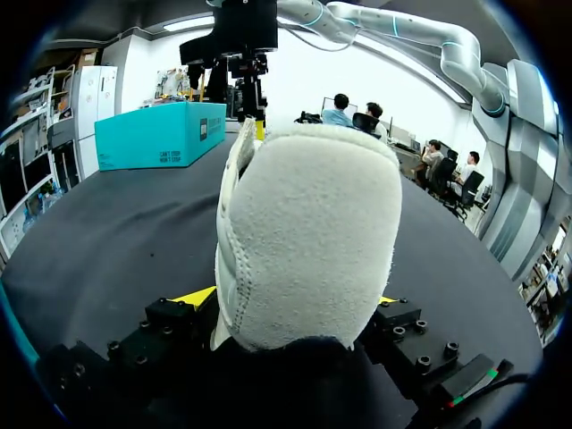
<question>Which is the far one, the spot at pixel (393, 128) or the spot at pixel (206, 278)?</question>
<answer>The farther one is the spot at pixel (393, 128).</answer>
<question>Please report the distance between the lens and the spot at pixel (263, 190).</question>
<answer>That's 52 millimeters.</answer>
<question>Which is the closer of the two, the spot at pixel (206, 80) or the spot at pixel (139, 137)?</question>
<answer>Pretty sure it's the spot at pixel (139, 137).</answer>
